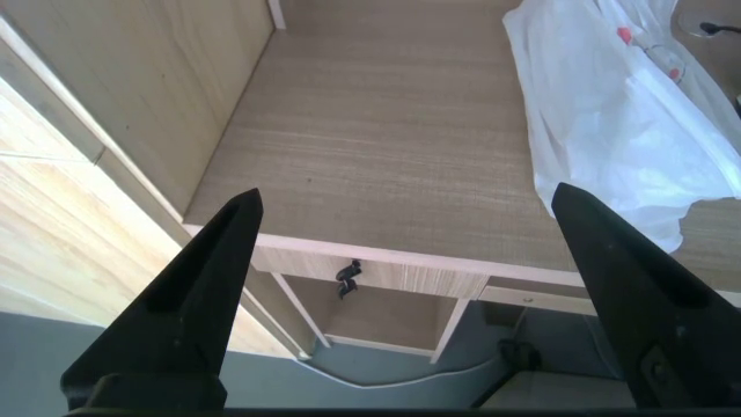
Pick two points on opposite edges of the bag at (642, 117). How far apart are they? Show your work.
Actual size ≈ 19.5 cm
Edge pixels: (529, 139), (727, 101)
Apparent size = √((727 − 529)² + (139 − 101)²) = 202 px
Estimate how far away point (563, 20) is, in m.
0.351
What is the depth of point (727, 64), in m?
0.469
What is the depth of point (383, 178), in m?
0.390
